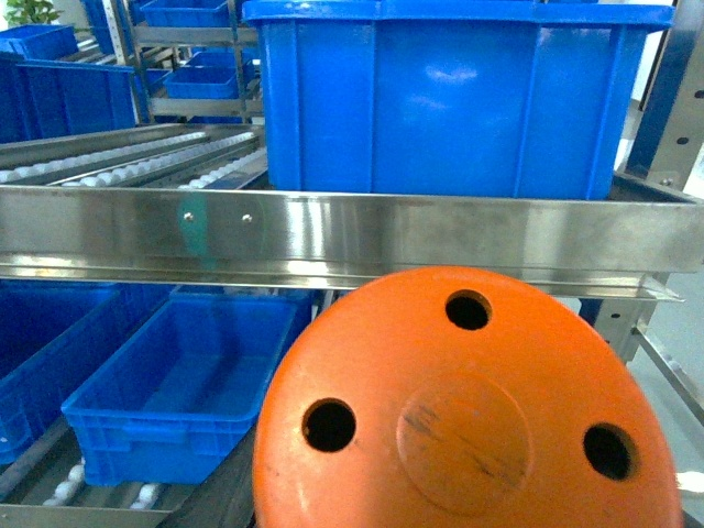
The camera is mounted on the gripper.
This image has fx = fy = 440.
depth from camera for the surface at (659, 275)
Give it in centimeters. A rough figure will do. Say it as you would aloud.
Forty-six centimetres.
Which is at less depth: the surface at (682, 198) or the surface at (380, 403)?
The surface at (380, 403).
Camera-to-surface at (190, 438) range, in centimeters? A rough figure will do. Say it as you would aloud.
Seventy-one centimetres.
